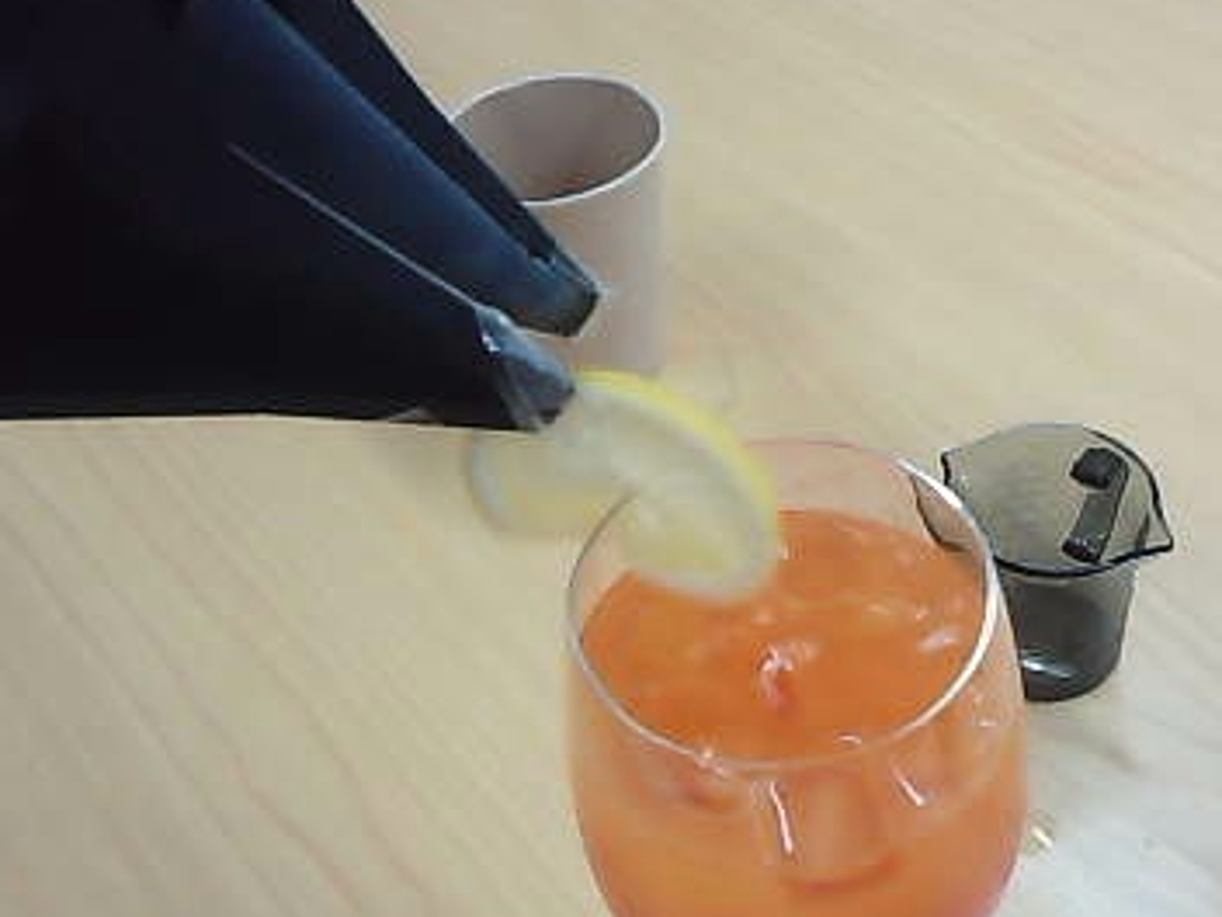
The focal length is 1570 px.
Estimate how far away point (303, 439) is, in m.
0.558
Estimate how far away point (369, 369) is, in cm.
21.1
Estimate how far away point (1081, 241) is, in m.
0.604
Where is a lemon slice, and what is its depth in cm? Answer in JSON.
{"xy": [699, 533], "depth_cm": 24.2}
